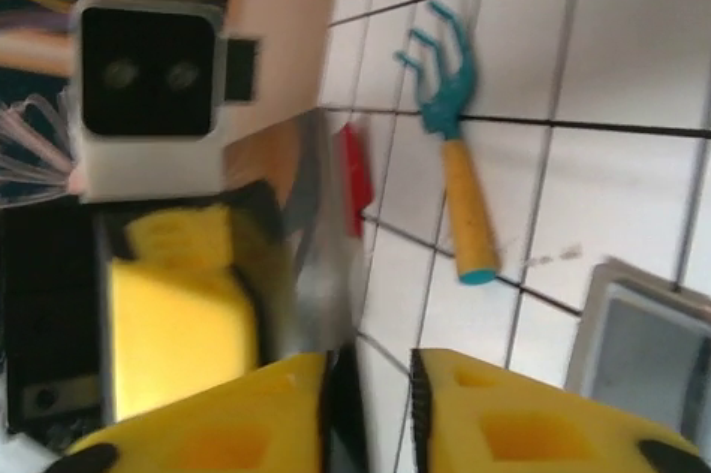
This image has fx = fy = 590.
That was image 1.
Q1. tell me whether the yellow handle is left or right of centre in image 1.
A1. right

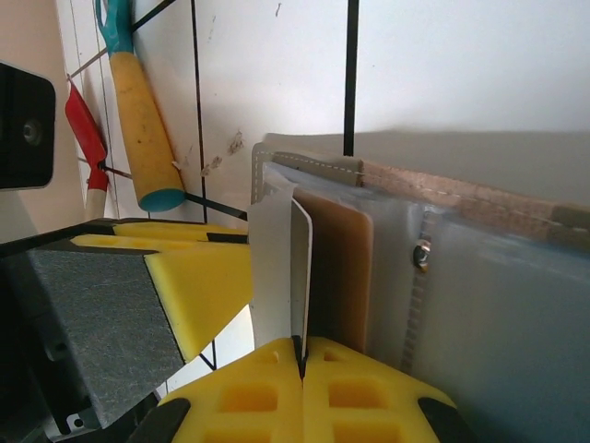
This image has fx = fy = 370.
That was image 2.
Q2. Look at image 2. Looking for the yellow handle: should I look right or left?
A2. left

